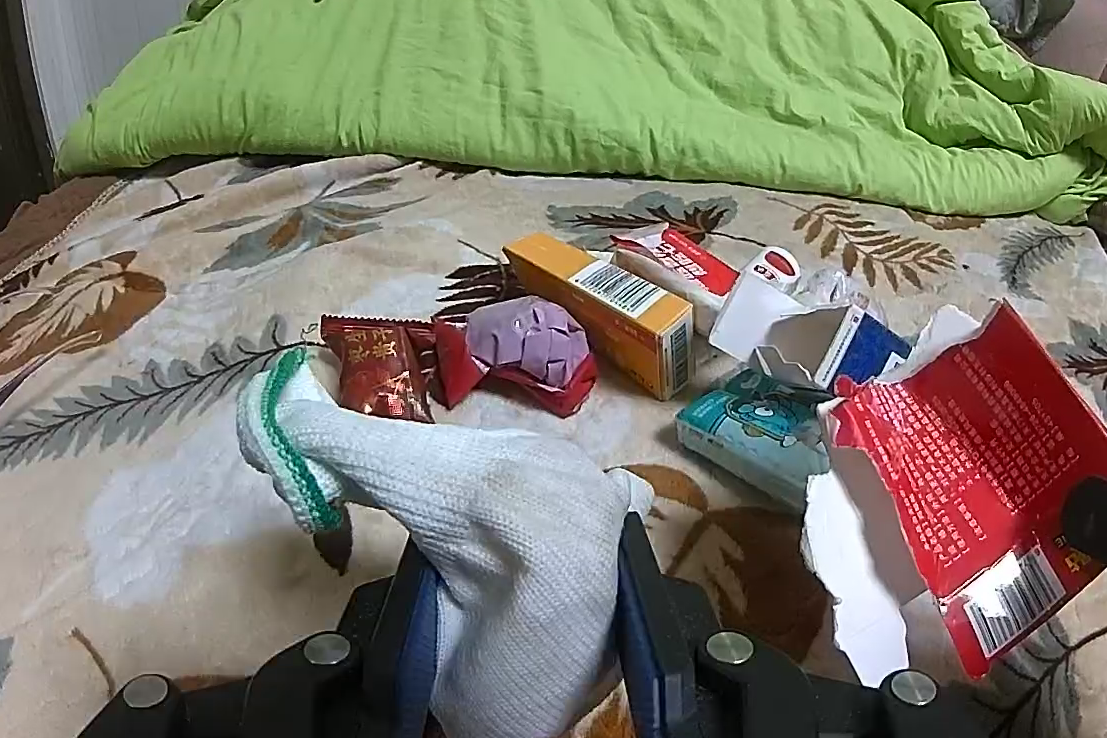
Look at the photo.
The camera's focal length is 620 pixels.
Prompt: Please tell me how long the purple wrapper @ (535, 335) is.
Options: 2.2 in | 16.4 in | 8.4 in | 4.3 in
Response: 2.2 in

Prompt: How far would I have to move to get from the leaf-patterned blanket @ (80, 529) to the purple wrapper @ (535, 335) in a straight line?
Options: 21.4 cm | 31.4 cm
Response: 21.4 cm

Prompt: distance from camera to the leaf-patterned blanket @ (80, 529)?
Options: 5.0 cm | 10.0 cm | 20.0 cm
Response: 20.0 cm

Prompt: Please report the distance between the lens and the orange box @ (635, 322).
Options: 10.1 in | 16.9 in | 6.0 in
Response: 10.1 in

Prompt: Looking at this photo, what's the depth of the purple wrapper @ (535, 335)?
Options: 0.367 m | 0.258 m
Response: 0.258 m

